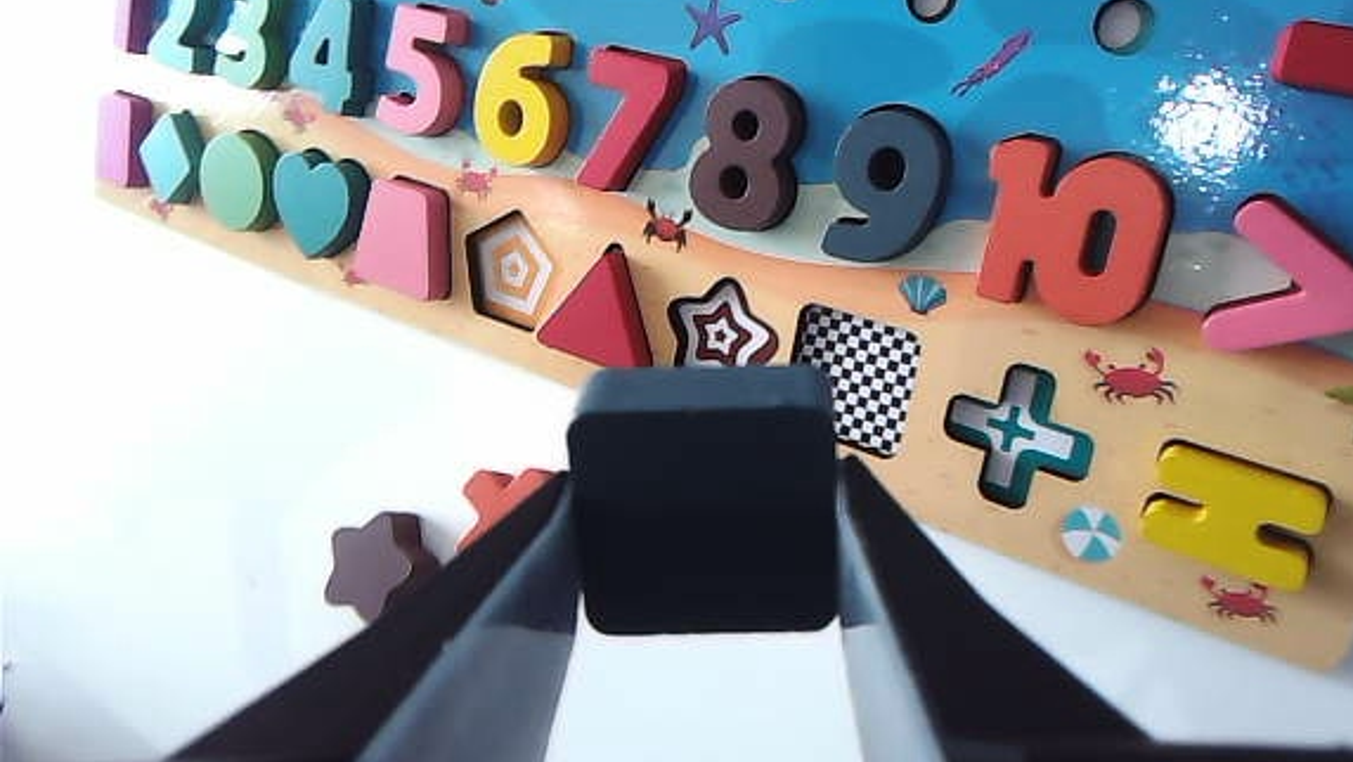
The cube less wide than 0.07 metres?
yes
